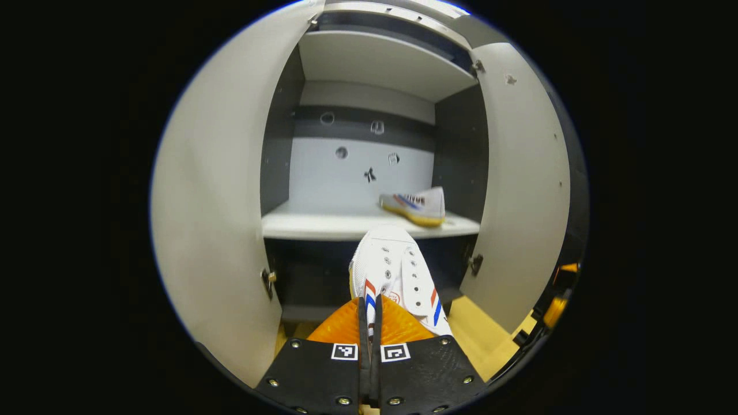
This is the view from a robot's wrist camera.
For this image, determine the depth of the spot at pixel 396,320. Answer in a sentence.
The spot at pixel 396,320 sits about 3.7 inches away.
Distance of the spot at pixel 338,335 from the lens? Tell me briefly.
3.1 inches from the camera.
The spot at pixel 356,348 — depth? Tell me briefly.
About 2.6 inches from the camera.
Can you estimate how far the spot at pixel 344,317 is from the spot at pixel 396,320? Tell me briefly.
About 1.3 inches, straight-line.
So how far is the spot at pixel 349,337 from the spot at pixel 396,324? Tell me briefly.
About 1.2 inches, straight-line.
